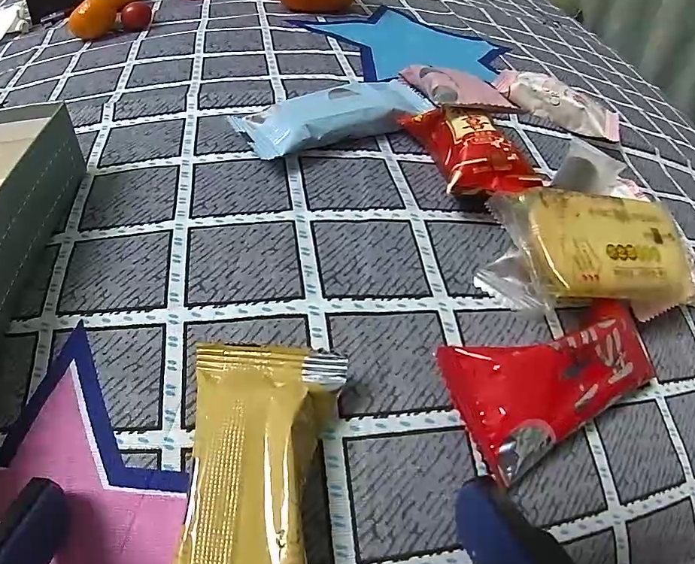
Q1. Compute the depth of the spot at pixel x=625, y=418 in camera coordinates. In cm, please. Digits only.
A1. 13.2

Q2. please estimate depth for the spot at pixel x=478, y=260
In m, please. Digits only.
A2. 0.162

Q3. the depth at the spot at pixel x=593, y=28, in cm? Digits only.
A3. 94.0

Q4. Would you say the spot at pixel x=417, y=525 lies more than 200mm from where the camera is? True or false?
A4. False.

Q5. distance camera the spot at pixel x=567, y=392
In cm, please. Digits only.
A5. 11.7

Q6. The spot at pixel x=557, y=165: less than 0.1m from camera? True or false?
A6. False.

